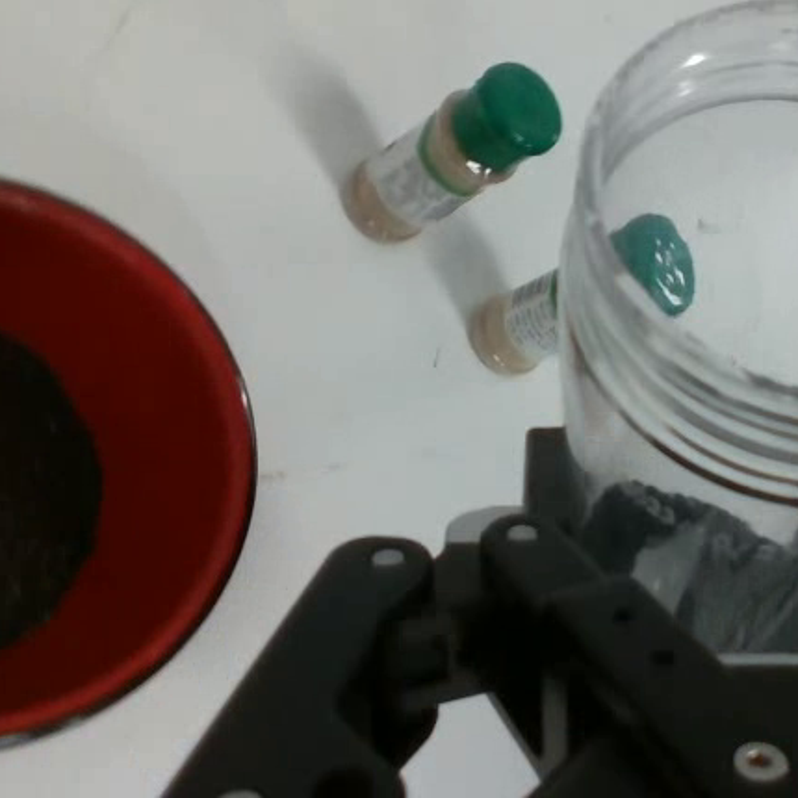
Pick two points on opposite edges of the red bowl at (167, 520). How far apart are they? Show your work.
Real size ≈ 13.7 cm
Opposite edges: (108, 221), (108, 704)
Size in the image = 704 − 221 = 483 px
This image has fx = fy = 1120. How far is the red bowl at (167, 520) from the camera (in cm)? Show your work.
Depth = focal length × real size ÷ size in the image = 1120 × 13.7 ÷ 483 = 31.8 cm
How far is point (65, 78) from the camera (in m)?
0.403
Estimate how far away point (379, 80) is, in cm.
49.9
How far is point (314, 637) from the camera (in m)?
0.121
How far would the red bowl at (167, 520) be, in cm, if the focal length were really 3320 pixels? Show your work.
Depth = focal length × real size ÷ size in the image = 3320 × 13.7 ÷ 483 = 94.2 cm
